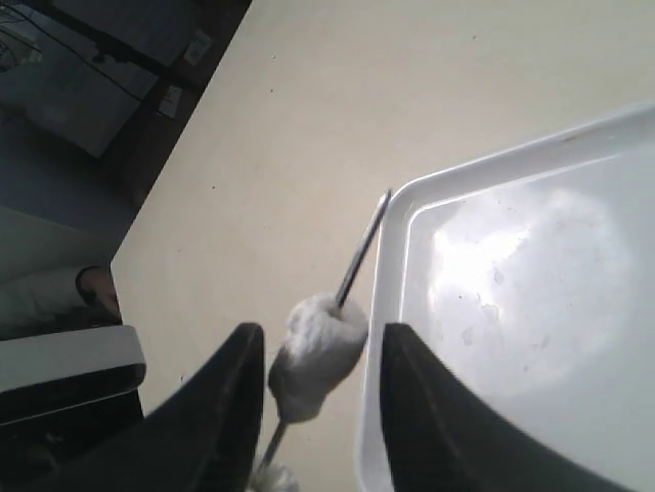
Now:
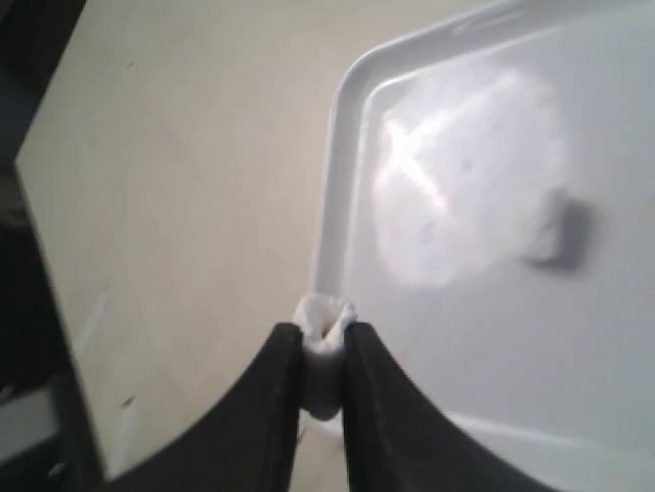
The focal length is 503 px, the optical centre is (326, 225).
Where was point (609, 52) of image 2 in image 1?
[613, 188]
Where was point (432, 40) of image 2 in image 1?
[465, 173]
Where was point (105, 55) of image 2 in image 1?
[195, 176]
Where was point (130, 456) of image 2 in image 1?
out of view
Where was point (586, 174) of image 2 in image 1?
[598, 292]
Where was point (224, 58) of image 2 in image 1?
[293, 181]
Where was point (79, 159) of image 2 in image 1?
[163, 263]
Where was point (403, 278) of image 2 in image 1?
hidden
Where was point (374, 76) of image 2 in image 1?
[417, 200]
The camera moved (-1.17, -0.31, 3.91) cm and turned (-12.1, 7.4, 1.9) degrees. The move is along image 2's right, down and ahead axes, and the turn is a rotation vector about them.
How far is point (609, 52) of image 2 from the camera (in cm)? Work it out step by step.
Same point in image 1: (613, 188)
Lens distortion: small
Without the rotation = (613, 188) rotated by (12.1, -7.4, -1.9) degrees = (538, 75)
Parallax in x = 538 − 609 = -71 px
Pixels from centre = 538 − 326 = 212 px
Depth = (focal length × move right − pixels from centre × move ahead) / parallax = (503 × (-1.17) − 212 × 3.91) / (-71) = (-588.51 − 828.92) / (-71) = -1417.43 / (-71) = 20.0 cm
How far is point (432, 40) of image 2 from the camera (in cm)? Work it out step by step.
Same point in image 1: (465, 173)
Lens distortion: small
Without the rotation = (465, 173) rotated by (12.1, -7.4, -1.9) degrees = (398, 61)
Parallax in x = 398 − 432 = -34 px
Pixels from centre = 398 − 326 = 72 px
Depth = (focal length × move right − pixels from centre × move ahead) / parallax = (503 × (-1.17) − 72 × 3.91) / (-34) = (-588.51 − 281.52) / (-34) = -870.03 / (-34) = 25.6 cm
